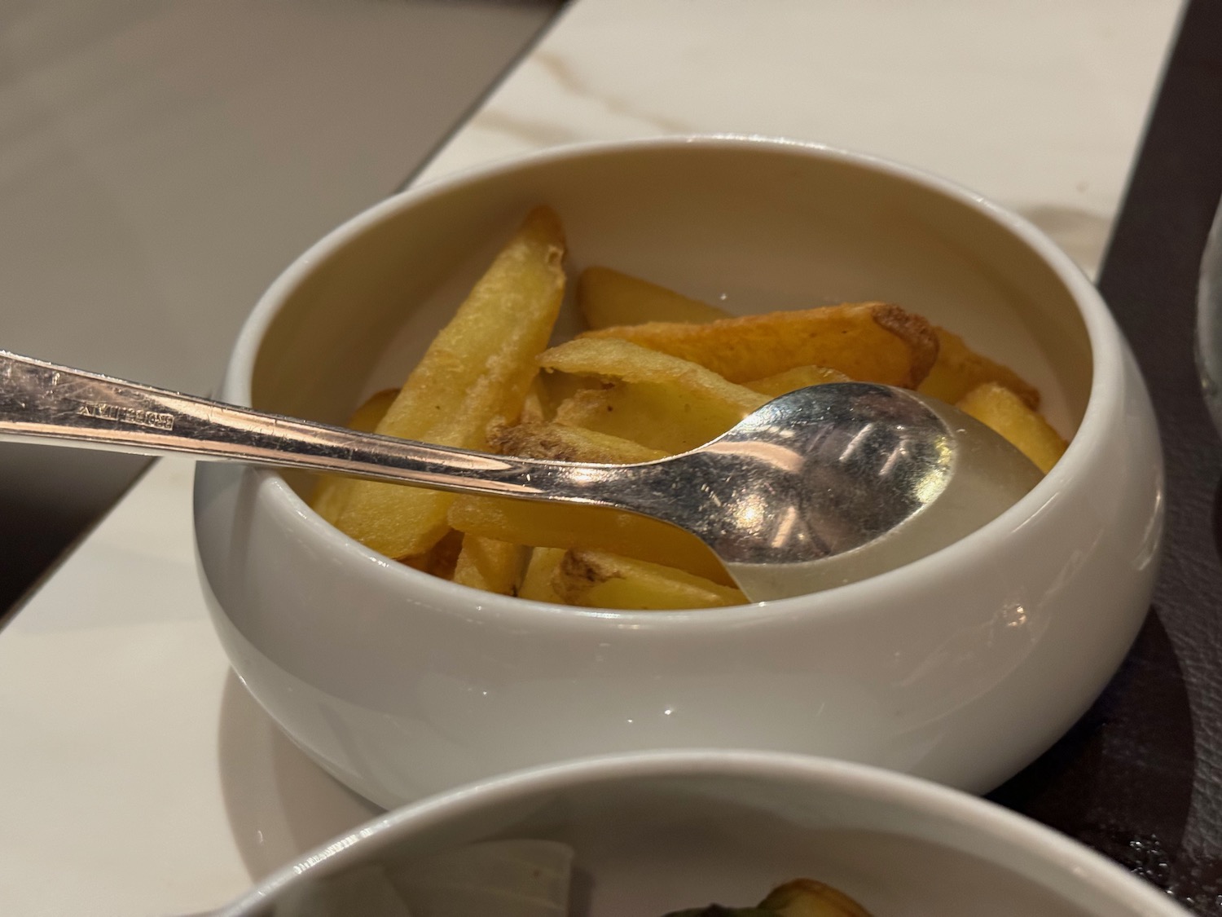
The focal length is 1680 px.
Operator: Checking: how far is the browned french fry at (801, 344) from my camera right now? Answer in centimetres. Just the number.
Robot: 28.8
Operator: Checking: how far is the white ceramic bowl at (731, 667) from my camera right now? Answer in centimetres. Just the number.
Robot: 22.7
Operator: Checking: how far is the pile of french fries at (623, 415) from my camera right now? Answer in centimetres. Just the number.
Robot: 28.6
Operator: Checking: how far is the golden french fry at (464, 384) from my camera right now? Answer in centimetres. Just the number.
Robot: 28.6
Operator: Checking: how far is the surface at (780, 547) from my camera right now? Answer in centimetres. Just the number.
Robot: 25.2
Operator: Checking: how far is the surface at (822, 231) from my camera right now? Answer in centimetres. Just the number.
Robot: 32.7
